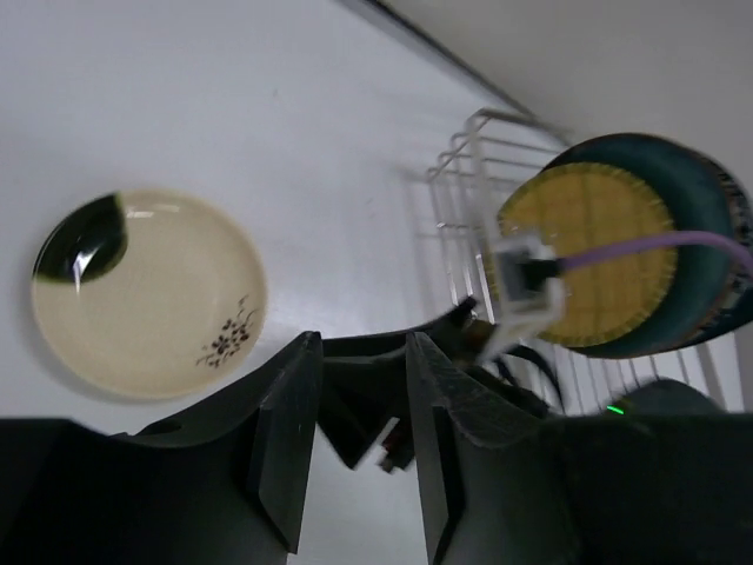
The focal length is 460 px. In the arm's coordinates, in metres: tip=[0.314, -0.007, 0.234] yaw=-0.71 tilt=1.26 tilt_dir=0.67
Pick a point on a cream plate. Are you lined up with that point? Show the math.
Cream plate: pixel (150, 287)
Going straight down, the gripper lands at: (213, 395)
Offset right in the image ≈ -0.052 m
Offset up in the image ≈ 0.075 m
Image right, in the arm's axes = (cos(yaw), sin(yaw)) = (cos(-0.71), sin(-0.71)) = (0.758, -0.652)
Image up, in the arm's axes = (-sin(yaw), cos(yaw)) = (0.652, 0.758)
Move = offset right × image right + offset up × image up = -0.052 × (0.758, -0.652) + 0.075 × (0.652, 0.758) = (0.009, 0.091) m
Goal = tip + move = (0.314, -0.007) + (0.009, 0.091) = (0.323, 0.084) m
Distance to move = √(0.009² + 0.091²) = 0.091 m
Lined up (within 0.02 m)? 0.091 ≥ 0.02, so no
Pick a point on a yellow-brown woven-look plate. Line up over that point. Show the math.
Yellow-brown woven-look plate: pixel (584, 206)
Going straight down, the gripper lands at: (213, 395)
Offset right in the image ≈ 0.304 m
Offset up in the image ≈ 0.183 m
Image right, in the arm's axes = (cos(yaw), sin(yaw)) = (cos(-0.71), sin(-0.71)) = (0.758, -0.652)
Image up, in the arm's axes = (-sin(yaw), cos(yaw)) = (0.652, 0.758)
Move = offset right × image right + offset up × image up = 0.304 × (0.758, -0.652) + 0.183 × (0.652, 0.758) = (0.350, -0.059) m
Goal = tip + move = (0.314, -0.007) + (0.350, -0.059) = (0.664, -0.066) m
Distance to move = √(0.350² + (-0.059)²) = 0.355 m
Already lined up (within 0.02 m)? 0.355 ≥ 0.02, so no
